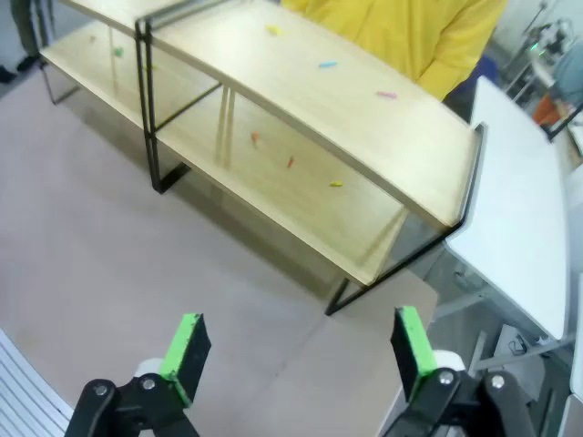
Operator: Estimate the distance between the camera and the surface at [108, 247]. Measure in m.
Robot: About 0.53m.
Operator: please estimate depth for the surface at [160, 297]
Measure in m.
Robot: About 0.52m.
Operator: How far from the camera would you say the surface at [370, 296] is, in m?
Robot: About 0.63m.
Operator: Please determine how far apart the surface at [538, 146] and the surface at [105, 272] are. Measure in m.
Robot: About 1.67m.
